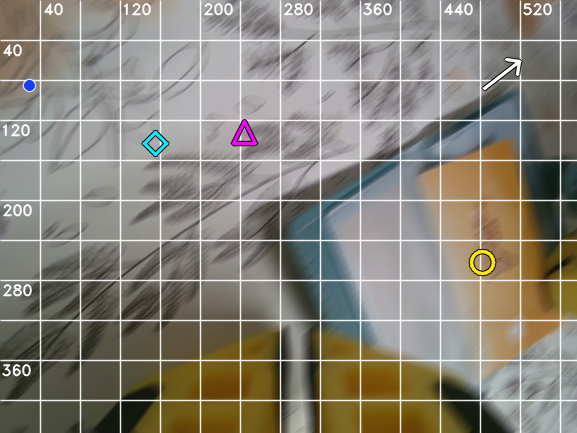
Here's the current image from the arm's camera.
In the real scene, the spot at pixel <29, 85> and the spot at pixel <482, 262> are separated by 15.2 centimetres, point to point.
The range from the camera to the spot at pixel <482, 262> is 13.7 centimetres.
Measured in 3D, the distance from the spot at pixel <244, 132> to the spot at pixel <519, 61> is 18.2 centimetres.
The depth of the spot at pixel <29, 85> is 7.4 centimetres.
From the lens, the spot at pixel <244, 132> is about 10.0 centimetres away.
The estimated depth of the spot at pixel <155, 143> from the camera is 8.7 centimetres.
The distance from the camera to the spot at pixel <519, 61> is 19.6 centimetres.
